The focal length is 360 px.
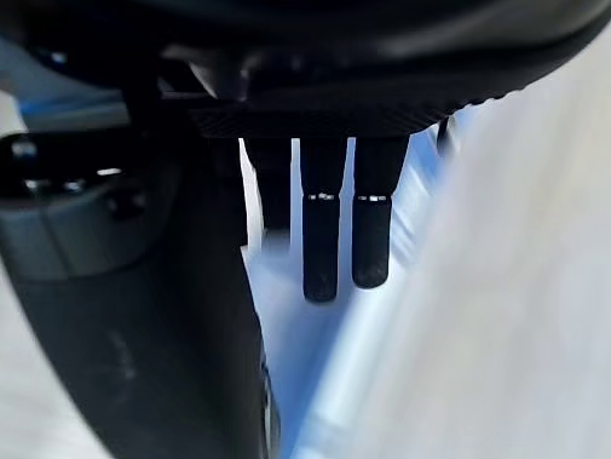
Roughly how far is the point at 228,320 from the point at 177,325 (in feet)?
0.04

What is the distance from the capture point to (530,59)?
5.6cm

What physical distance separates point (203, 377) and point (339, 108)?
0.06 m

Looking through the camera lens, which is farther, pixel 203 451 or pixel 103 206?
pixel 203 451

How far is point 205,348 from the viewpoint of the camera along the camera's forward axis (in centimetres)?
6.8

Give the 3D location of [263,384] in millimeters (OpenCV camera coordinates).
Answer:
(-11, 39, 91)

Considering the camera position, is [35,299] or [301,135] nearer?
[35,299]

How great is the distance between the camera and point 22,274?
0.170 feet

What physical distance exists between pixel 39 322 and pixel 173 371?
2.2 centimetres

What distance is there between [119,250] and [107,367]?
0.072 ft

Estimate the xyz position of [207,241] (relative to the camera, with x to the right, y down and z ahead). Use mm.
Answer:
(-18, 2, 67)

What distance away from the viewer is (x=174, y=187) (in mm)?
59

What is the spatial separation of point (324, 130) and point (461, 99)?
0.091ft

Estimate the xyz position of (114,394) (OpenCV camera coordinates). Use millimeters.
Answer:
(-33, 29, 62)

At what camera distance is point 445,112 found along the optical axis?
73mm

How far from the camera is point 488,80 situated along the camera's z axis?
5.9 cm

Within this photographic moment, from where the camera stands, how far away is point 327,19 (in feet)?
0.15

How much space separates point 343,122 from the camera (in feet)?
0.25

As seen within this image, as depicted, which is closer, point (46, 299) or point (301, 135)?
point (46, 299)

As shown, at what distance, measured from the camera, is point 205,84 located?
0.188 feet

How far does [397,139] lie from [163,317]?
7.8cm
